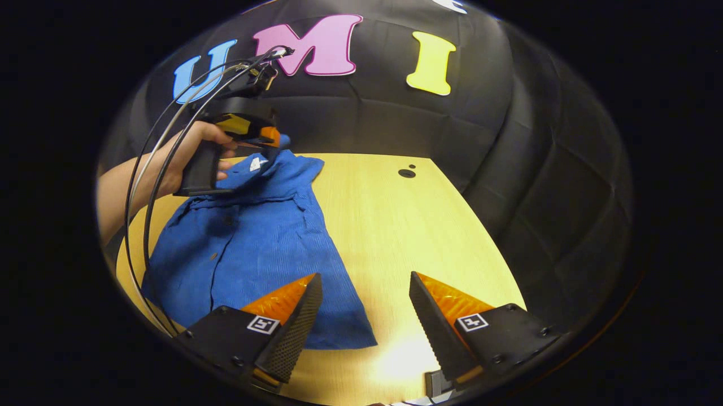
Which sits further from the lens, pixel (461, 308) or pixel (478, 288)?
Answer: That's pixel (478, 288).
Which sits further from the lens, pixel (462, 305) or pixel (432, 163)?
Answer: That's pixel (432, 163).
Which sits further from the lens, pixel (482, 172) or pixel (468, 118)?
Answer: That's pixel (482, 172).
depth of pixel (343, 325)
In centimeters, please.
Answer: It's roughly 18 cm from the lens.
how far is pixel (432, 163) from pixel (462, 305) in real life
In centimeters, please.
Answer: Close to 66 cm.
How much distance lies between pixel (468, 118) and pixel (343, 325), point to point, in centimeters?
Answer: 76 cm
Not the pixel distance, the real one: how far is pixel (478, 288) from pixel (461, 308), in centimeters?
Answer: About 23 cm, straight-line.
